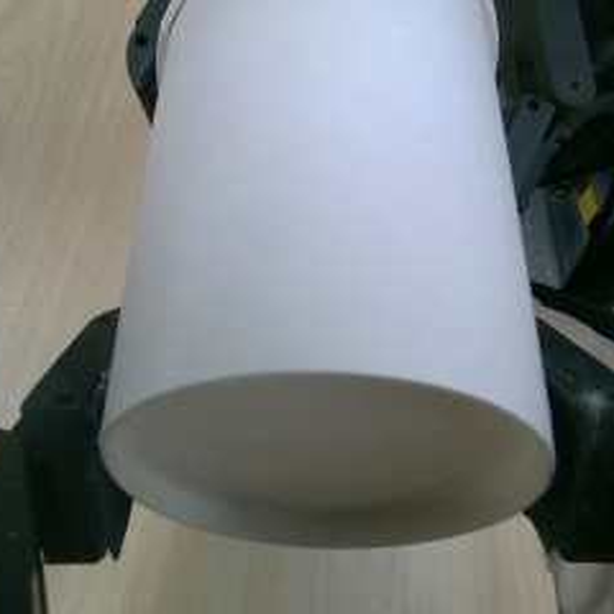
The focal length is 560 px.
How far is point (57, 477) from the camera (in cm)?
7.2
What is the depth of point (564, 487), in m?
0.072
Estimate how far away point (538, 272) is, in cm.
124.8
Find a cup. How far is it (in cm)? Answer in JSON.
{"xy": [331, 257], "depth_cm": 6.1}
